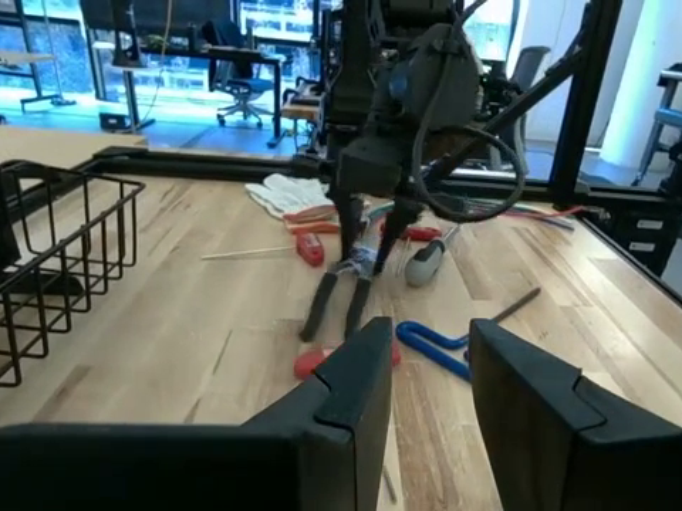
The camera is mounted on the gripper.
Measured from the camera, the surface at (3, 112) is 3.564 meters away.
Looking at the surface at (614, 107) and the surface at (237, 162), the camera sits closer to the surface at (237, 162).
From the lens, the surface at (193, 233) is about 0.540 meters away.
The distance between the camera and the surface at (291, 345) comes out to 0.368 meters.
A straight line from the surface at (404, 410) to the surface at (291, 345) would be 0.106 meters long.
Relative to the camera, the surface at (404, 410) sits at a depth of 0.309 meters.
